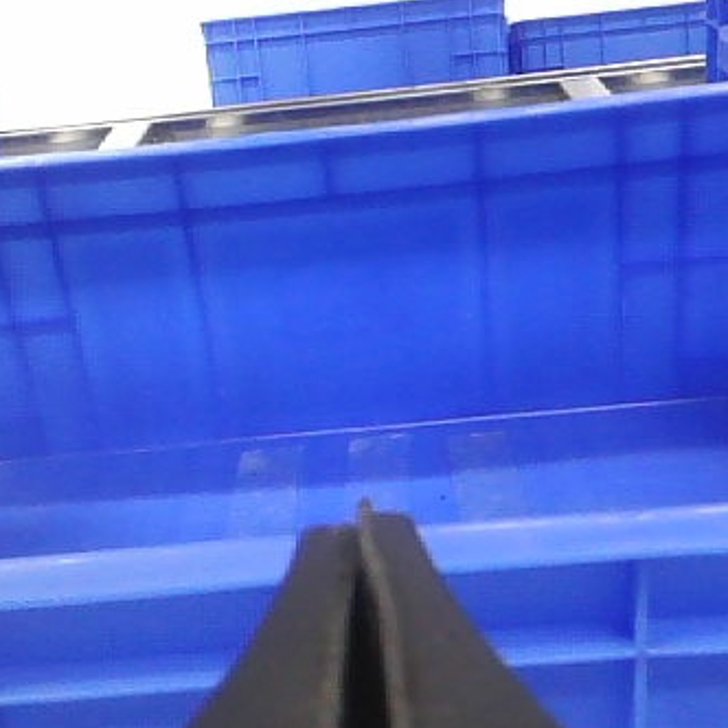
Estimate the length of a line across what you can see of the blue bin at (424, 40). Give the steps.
Actual size ~ 43.3 cm
Opposite edges: (208, 64), (505, 32)
Size in the image = sqrt((505 - 208)**2 + (64 - 32)**2) = 299 px
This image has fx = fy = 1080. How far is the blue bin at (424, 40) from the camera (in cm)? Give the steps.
Distance = focal length * actual size / size in the image = 1080 * 43.3 / 299 = 156.4 cm
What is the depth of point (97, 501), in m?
0.53
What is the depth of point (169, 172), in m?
0.50
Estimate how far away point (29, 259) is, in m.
0.52
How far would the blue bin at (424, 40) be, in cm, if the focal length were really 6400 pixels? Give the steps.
Distance = focal length * actual size / size in the image = 6400 * 43.3 / 299 = 926.8 cm
